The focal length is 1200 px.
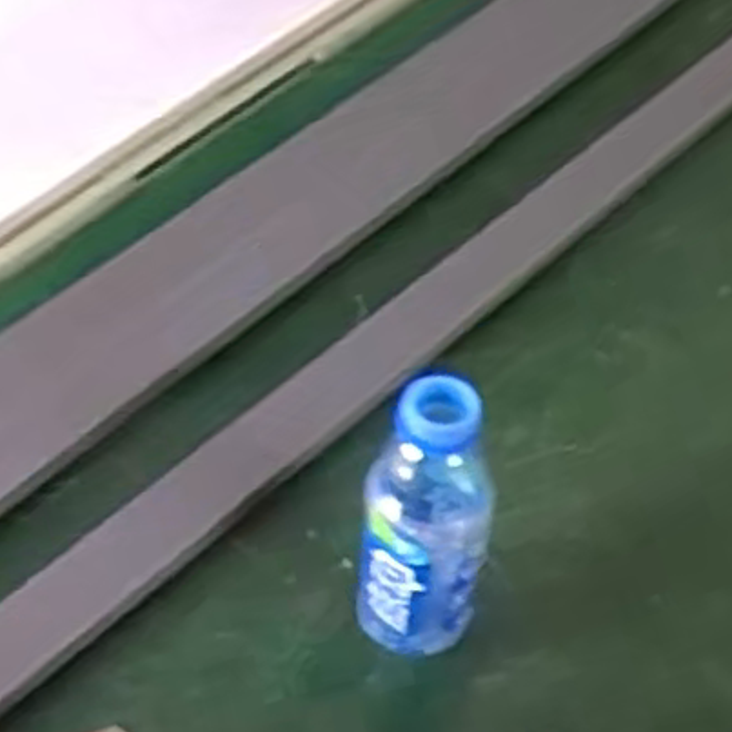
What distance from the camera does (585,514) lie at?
32.02 inches

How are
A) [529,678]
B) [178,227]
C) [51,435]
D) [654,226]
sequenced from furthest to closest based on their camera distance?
[654,226] > [178,227] > [51,435] > [529,678]

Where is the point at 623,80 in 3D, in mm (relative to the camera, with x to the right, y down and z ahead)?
(238, -259, 1133)

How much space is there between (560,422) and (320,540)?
0.21 m

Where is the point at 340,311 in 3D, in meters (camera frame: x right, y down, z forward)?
(-0.019, -0.040, 0.936)

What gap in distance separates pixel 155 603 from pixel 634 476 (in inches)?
13.46

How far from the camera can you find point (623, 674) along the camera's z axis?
28.55 inches

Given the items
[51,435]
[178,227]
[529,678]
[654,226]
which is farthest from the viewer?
[654,226]

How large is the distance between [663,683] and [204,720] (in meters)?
0.28

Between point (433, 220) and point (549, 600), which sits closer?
point (549, 600)

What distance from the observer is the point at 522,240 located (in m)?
0.96

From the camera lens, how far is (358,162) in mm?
973

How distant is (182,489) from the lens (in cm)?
80.9

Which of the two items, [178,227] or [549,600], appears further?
[178,227]

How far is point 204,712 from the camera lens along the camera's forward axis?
706 millimetres

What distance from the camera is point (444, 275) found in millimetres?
936

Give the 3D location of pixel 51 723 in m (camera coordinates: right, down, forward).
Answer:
(-0.185, 0.210, 0.694)

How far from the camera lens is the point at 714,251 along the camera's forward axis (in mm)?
1010

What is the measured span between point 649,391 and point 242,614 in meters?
0.35

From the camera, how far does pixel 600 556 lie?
2.604 ft

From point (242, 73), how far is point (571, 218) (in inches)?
12.96

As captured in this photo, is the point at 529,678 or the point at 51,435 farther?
the point at 51,435

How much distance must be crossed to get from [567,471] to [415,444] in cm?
26.5
